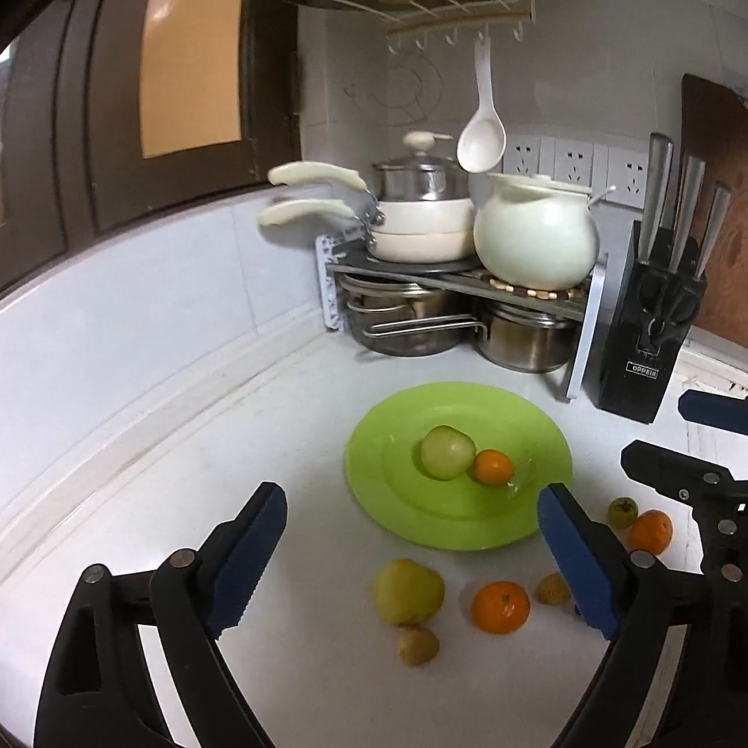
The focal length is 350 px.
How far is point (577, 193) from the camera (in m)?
0.31
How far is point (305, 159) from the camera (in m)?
0.49
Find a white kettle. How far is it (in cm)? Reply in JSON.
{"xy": [534, 236], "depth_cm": 33.1}
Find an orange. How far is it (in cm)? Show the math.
Position in the image: (492, 466)
Endpoints: (484, 485), (501, 452)
Span in pixels = sqrt((501 - 484)^2 + (485 - 452)^2) = 37 px
Actual span: about 3.4 cm
Depth = focal length * actual span / span in pixels = 350 * 3.4 / 37 = 32.2 cm
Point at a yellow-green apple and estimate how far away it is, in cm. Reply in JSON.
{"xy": [408, 591], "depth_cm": 20.1}
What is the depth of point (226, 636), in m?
0.20
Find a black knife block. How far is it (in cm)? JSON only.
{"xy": [655, 340], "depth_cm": 33.1}
